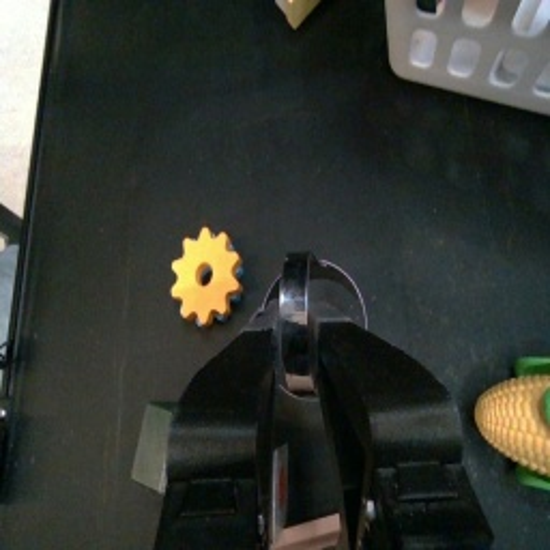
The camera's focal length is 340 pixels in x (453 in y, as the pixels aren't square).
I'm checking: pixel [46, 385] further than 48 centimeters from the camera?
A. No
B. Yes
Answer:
A.
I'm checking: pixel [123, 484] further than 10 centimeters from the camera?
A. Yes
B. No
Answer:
A.
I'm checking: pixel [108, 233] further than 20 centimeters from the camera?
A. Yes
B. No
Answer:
A.
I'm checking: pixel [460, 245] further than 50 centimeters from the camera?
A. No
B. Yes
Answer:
A.
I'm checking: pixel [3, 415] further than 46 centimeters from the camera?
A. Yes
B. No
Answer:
B.
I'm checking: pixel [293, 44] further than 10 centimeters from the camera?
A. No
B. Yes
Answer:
B.
